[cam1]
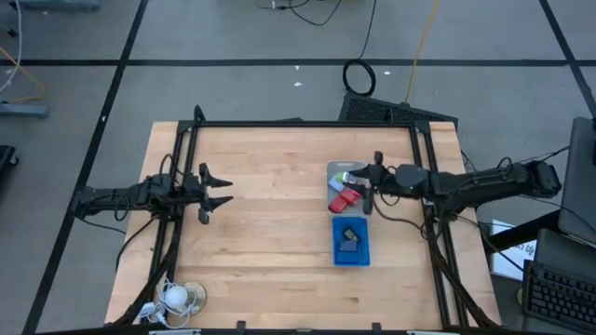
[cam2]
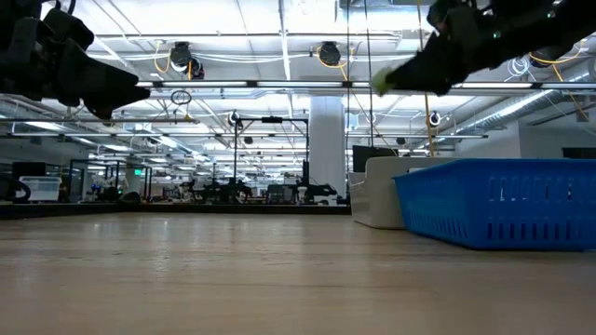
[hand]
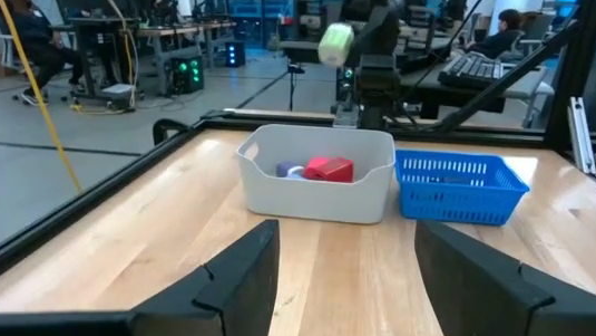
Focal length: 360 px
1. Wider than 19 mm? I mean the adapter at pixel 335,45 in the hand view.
Yes.
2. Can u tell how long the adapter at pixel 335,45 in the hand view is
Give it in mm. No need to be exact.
About 52 mm, I think.
